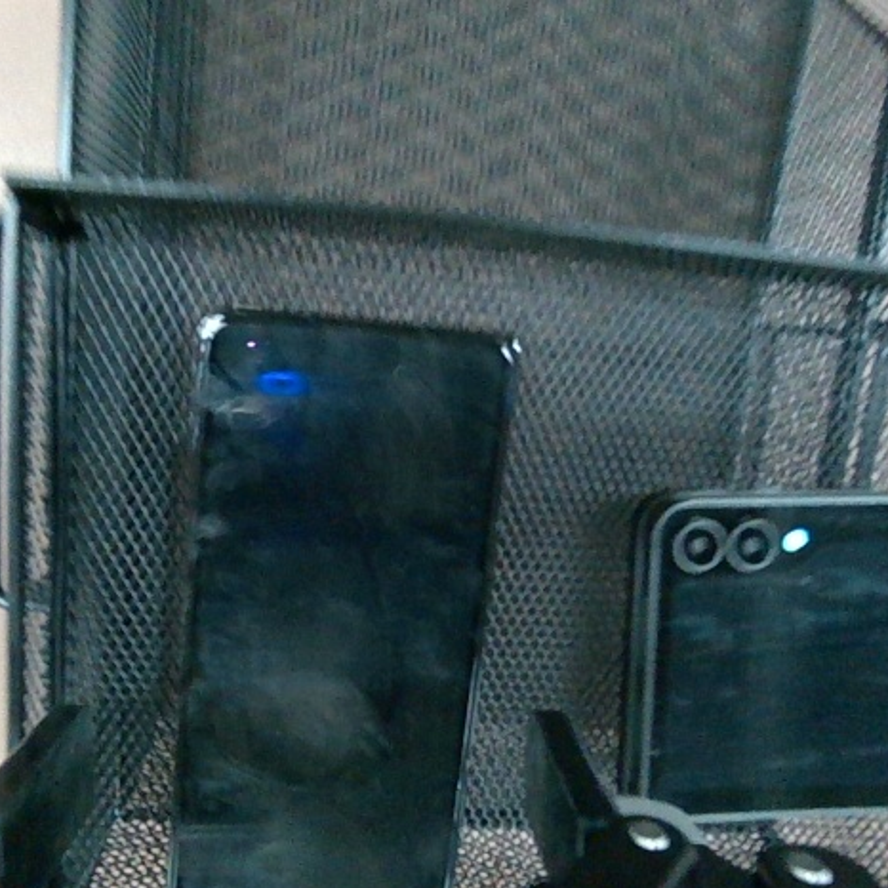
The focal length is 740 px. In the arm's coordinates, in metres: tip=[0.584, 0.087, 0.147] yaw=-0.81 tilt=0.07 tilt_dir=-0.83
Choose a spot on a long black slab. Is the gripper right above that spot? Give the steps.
Long black slab: at (332, 610)
Spot straight below the gripper: (315, 705)
Offset right in the picture ≈ 0.004 m
Offset up in the picture ≈ 0.023 m
Picture right, in the arm's axes = (cos(yaw), sin(yaw)) = (cos(-0.81), sin(-0.81)) = (0.689, -0.724)
Picture up, in the arm's axes = (-sin(yaw), cos(yaw)) = (0.724, 0.689)
Move = offset right × picture right + offset up × picture up = 0.004 × (0.689, -0.724) + 0.023 × (0.724, 0.689) = (0.019, 0.013) m
Goal = tip + move = (0.584, 0.087) + (0.019, 0.013) = (0.603, 0.100) m
Length of the move = √(0.019² + 0.013²) = 0.023 m
Lined up (within 0.02 m)? 0.023 ≥ 0.02, so no
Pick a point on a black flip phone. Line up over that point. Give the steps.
Black flip phone: at (780, 658)
Spot straight below the gripper: (315, 705)
Offset right in the picture ≈ 0.113 m
Offset up in the picture ≈ 0.008 m
Picture right, in the arm's axes = (cos(yaw), sin(yaw)) = (cos(-0.81), sin(-0.81)) = (0.689, -0.724)
Picture up, in the arm's axes = (-sin(yaw), cos(yaw)) = (0.724, 0.689)
Move = offset right × picture right + offset up × picture up = 0.113 × (0.689, -0.724) + 0.008 × (0.724, 0.689) = (0.084, -0.076) m
Goal = tip + move = (0.584, 0.087) + (0.084, -0.076) = (0.668, 0.011) m
Length of the move = √(0.084² + (-0.076)²) = 0.113 m
Lined up to begin with (within 0.02 m)? 0.113 ≥ 0.02, so no
